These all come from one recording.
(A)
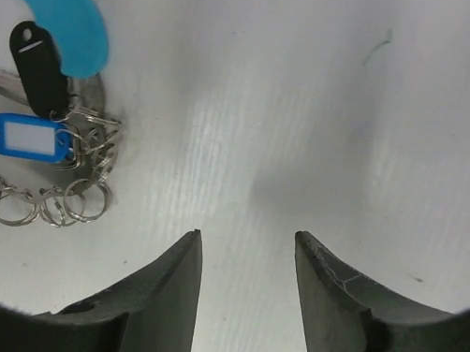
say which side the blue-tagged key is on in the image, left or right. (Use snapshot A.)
left
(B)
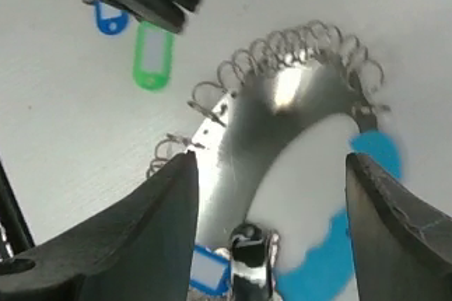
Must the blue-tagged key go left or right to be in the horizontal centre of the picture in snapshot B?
right
